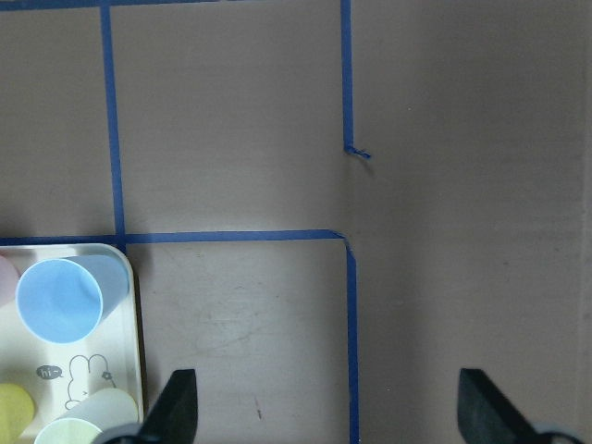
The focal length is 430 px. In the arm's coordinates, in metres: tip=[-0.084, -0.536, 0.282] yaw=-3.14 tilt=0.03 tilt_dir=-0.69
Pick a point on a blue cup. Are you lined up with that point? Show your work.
Blue cup: at (67, 295)
Spot straight below the gripper: (317, 255)
Offset right in the picture ≈ -0.254 m
Offset up in the picture ≈ -0.036 m
Picture right, in the arm's axes = (cos(yaw), sin(yaw)) = (cos(-3.14), sin(-3.14)) = (-1.000, -0.002)
Picture up, in the arm's axes = (-sin(yaw), cos(yaw)) = (0.002, -1.000)
Move = offset right × picture right + offset up × picture up = -0.254 × (-1.000, -0.002) + (-0.036) × (0.002, -1.000) = (0.254, 0.037) m
Target = tip + move = (-0.084, -0.536) + (0.254, 0.037) = (0.170, -0.499) m
Length of the move = √(0.254² + 0.037²) = 0.257 m
Lined up (within 0.02 m)? 0.257 ≥ 0.02, so no
